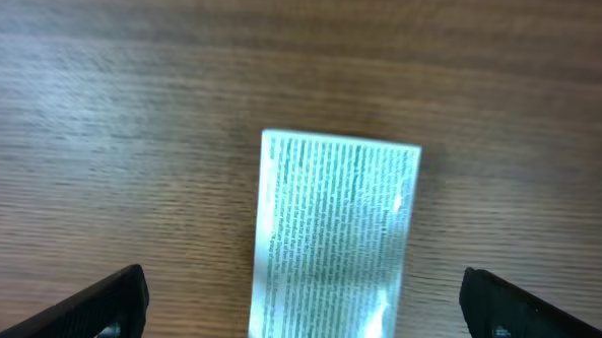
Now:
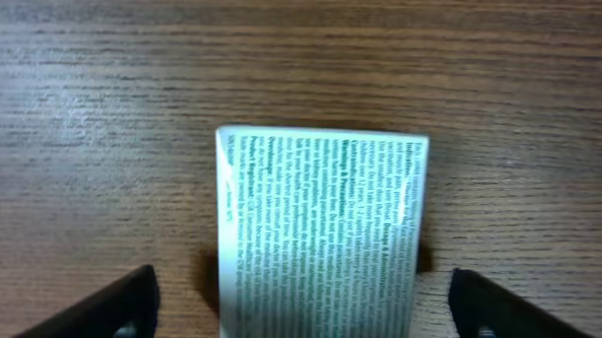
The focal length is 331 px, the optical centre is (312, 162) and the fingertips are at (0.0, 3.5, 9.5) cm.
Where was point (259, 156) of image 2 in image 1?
[293, 154]
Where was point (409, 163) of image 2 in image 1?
[405, 166]
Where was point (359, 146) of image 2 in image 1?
[368, 151]
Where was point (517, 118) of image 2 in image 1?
[493, 139]
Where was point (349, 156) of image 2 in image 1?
[360, 158]
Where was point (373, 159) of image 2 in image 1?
[378, 161]
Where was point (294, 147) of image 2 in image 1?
[320, 149]
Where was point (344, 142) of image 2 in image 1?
[357, 147]
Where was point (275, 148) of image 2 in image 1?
[306, 149]
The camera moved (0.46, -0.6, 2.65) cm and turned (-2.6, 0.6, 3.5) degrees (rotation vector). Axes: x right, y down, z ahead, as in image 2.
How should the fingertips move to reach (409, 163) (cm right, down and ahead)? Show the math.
Match in image 1: (405, 166)
Lens distortion: small
With the camera's turn undone = (405, 166) rotated by (2.6, -0.6, -3.5) degrees = (401, 145)
Shift in y = 145 - 163 = -18 px
Pixels from centre = 145 - 162 = -17 px
Depth = (focal length * move down - pixels from centre * move ahead) / shift = (331 * (-0.6) - (-17) * 2.65) / (-18) = (-198.6 - (-45.05)) / (-18) = -153.55 / (-18) = 8.5 cm
Right of the camera = (x - centre x) * depth / focal length = (409 - 312) * 8.5 / 331 = 2.5 cm
Down from the camera = (y - centre y) * depth / focal length = (163 - 162) * 8.5 / 331 = 0.0 cm
Offset = (right, down, depth) - fingertips = (2.5, 0.0, 8.5) - (0.0, 3.5, 9.5) = (2.5, -3.5, -1.0) cm
If I closed now, would that point be between the fingertips? no
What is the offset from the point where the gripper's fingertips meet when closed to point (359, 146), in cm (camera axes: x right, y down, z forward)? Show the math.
Match in image 1: (368, 151)
Lens distortion: small, but there's too little parallax to triangulate reliably
Depth by eye ~ 8.7 cm
Right of the camera = (x - centre x) * depth / focal length = (359 - 312) * 8.7 / 331 = 1.2 cm
Down from the camera = (y - centre y) * depth / focal length = (146 - 162) * 8.7 / 331 = -0.4 cm
Offset = (right, down, depth) - fingertips = (1.2, -0.4, 8.7) - (0.0, 3.5, 9.5) = (1.2, -3.9, -0.8) cm
If I closed now, would that point be between the fingertips? no
